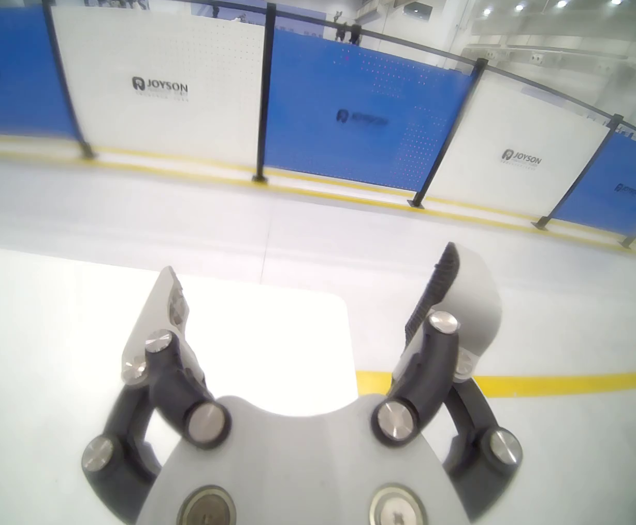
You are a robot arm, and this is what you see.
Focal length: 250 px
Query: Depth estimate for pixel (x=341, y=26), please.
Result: Pixel (x=341, y=26) sits 1.5 m from the camera.
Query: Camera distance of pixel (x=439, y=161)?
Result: The camera is separated from pixel (x=439, y=161) by 2.1 m.
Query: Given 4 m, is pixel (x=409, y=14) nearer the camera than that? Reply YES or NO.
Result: YES.
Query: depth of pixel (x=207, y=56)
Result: Pixel (x=207, y=56) sits 1.5 m from the camera.
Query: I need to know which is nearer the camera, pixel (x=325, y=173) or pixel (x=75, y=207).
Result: Depth-wise, of pixel (x=325, y=173) and pixel (x=75, y=207), the nearer is pixel (x=75, y=207).
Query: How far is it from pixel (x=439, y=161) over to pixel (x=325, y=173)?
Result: Pixel (x=439, y=161) and pixel (x=325, y=173) are 1.0 m apart.
